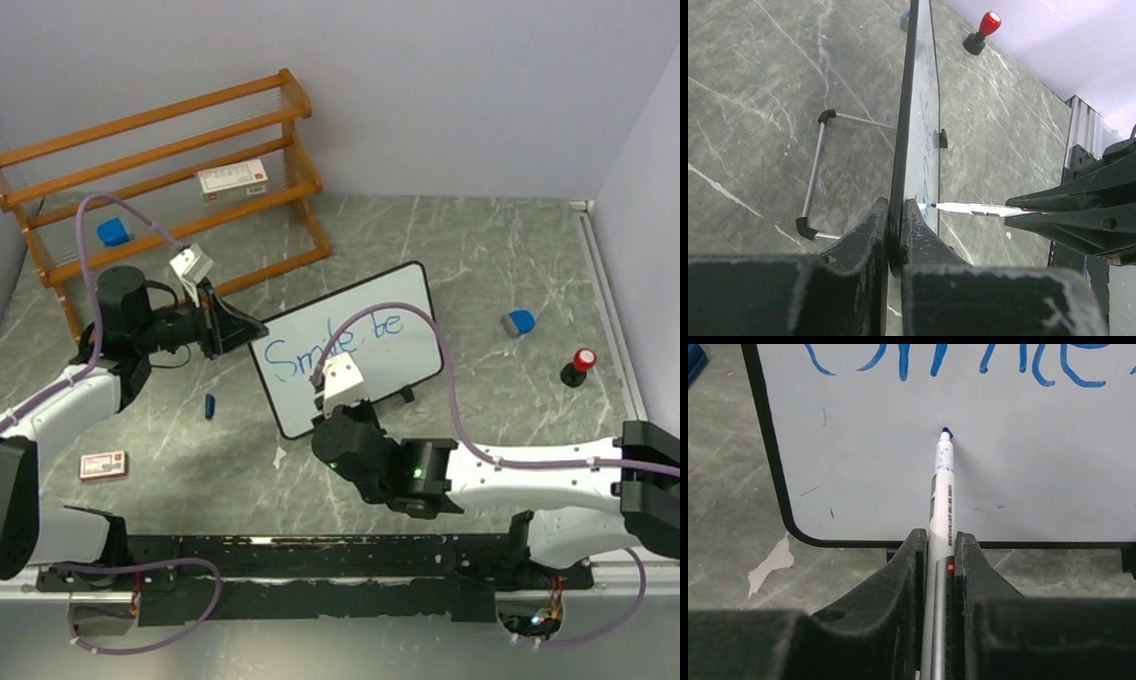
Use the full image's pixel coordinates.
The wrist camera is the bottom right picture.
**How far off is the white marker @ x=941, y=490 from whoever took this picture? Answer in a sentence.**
From where the picture was taken, the white marker @ x=941, y=490 is about 16.0 cm away.

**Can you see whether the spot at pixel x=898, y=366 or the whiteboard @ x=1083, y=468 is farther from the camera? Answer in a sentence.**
As for the spot at pixel x=898, y=366 and the whiteboard @ x=1083, y=468, the farther away is the whiteboard @ x=1083, y=468.

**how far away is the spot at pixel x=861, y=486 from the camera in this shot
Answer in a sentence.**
In camera coordinates, the spot at pixel x=861, y=486 has a depth of 22.1 cm.

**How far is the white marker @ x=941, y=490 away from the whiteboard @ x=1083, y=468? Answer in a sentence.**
The direct distance between the white marker @ x=941, y=490 and the whiteboard @ x=1083, y=468 works out to 9.6 cm.

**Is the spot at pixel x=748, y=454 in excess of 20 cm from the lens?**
Yep

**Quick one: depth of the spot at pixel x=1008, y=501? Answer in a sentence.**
From the viewpoint of this photo, the spot at pixel x=1008, y=501 is 22.6 cm away.

